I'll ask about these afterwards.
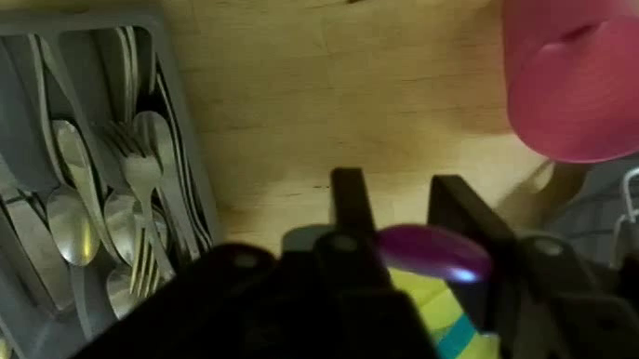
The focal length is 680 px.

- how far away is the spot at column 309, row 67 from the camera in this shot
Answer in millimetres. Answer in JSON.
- {"value_mm": 397}
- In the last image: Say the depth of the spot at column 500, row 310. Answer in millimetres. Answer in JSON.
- {"value_mm": 132}
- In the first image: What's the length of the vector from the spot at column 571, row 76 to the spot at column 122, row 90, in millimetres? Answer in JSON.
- {"value_mm": 243}
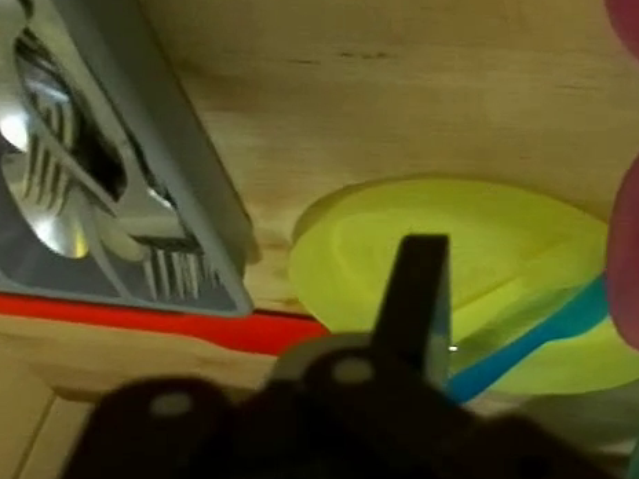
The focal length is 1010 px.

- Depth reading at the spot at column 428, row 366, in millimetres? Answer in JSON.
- {"value_mm": 129}
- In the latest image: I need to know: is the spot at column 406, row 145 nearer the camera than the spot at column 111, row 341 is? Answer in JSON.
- {"value": true}
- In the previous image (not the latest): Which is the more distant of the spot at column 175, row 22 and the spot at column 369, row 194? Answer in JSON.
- {"value": "spot at column 369, row 194"}
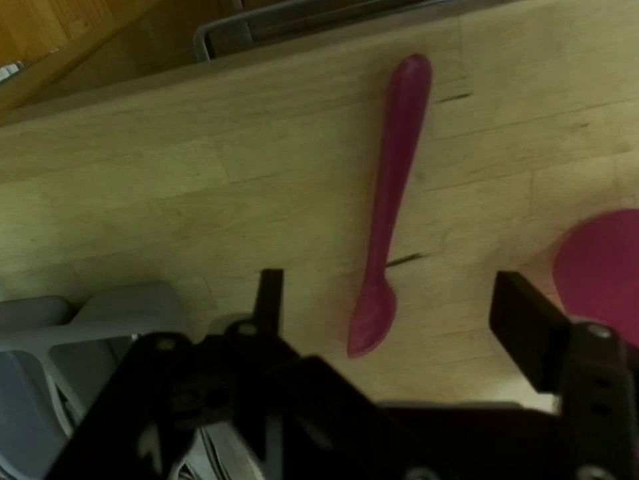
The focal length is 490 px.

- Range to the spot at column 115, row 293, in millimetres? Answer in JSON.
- {"value_mm": 233}
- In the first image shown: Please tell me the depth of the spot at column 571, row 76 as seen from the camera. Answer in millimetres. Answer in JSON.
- {"value_mm": 311}
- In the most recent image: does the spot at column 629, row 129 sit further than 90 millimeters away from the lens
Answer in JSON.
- {"value": true}
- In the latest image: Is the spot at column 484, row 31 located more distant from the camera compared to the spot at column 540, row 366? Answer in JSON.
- {"value": true}
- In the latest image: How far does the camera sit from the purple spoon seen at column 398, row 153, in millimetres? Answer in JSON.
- {"value_mm": 199}
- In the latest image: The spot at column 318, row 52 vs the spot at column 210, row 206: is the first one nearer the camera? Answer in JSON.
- {"value": true}
